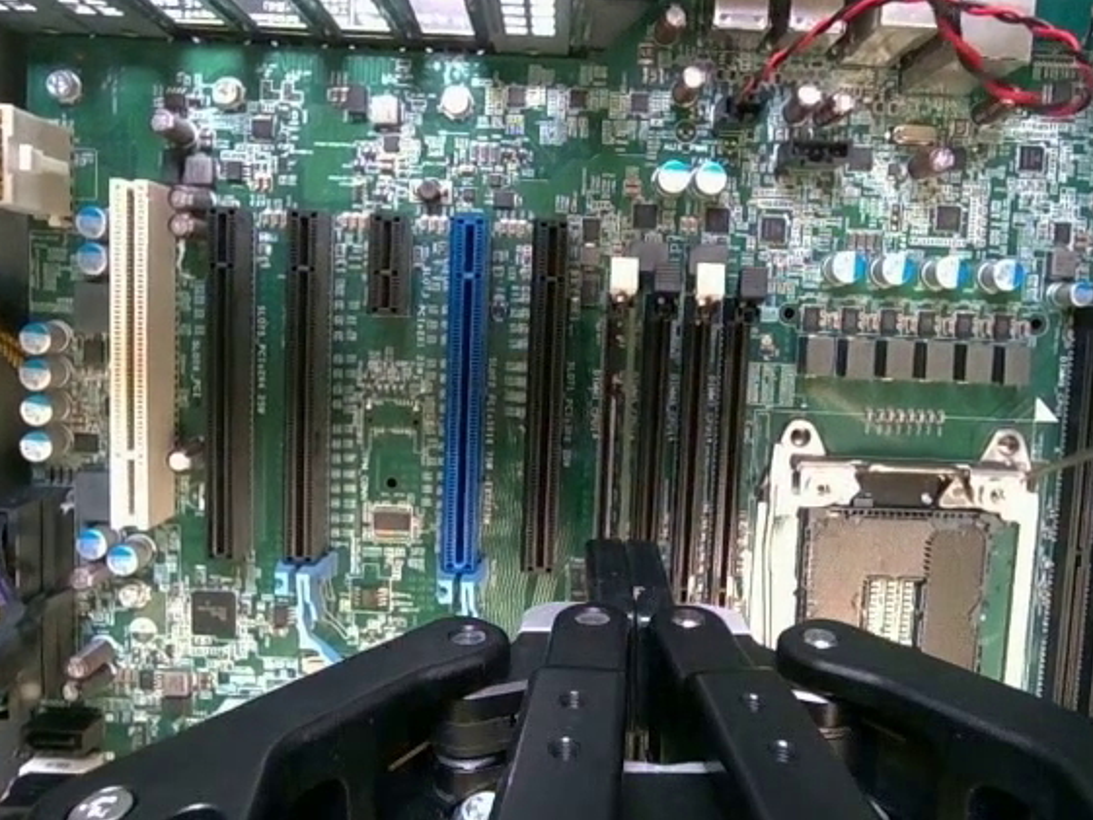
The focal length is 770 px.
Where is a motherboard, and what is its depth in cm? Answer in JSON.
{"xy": [421, 324], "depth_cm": 20.1}
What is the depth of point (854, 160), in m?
0.198
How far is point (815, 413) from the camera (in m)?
0.203
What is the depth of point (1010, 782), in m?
0.084
